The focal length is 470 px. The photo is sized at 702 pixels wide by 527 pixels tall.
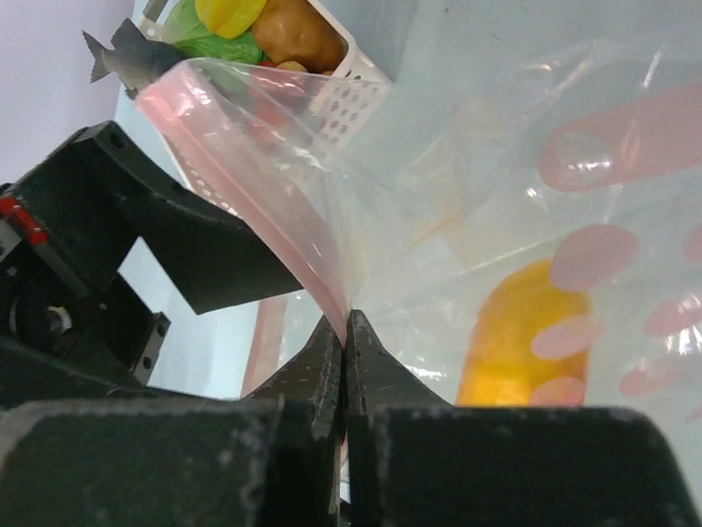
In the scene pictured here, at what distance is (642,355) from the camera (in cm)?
31.7

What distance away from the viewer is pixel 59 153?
0.186 meters

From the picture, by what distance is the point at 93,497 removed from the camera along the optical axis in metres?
0.031

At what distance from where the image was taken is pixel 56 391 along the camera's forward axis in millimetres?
125

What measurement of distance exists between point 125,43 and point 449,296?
1.385 ft

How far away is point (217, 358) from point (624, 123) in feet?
1.496

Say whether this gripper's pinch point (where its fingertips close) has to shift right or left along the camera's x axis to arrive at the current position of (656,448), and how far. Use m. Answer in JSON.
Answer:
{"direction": "right", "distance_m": 0.023}

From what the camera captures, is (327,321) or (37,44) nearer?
(327,321)

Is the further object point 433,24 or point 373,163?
point 433,24

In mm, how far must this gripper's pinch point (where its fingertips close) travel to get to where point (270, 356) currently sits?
368

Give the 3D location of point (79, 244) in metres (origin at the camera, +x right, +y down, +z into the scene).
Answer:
(-0.106, -0.007, 0.182)

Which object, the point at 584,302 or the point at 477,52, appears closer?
the point at 584,302

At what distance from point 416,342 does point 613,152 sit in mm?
203

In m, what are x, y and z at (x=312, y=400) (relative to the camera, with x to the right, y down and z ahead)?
(-0.007, 0.023, 0.079)

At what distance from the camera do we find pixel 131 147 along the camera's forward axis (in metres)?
0.206

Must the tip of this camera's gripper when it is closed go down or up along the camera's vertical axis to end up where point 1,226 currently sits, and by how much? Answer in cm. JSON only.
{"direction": "up", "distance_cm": 3.0}

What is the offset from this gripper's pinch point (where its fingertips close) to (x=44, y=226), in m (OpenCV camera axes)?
(-0.109, -0.031, 0.019)

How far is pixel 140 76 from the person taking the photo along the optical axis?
0.481 metres

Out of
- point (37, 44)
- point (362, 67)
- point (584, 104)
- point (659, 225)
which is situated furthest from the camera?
point (37, 44)

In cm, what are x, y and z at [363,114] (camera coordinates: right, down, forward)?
(1.1, -12.8, 40.6)

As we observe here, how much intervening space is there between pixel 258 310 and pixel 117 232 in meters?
0.314

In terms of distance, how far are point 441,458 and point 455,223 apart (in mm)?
357

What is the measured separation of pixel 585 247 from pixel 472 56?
0.610 feet

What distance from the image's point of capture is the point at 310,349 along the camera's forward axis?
4.21 inches

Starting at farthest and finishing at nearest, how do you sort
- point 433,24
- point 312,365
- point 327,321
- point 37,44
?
point 37,44
point 433,24
point 327,321
point 312,365

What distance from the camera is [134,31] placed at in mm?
482

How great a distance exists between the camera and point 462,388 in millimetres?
378
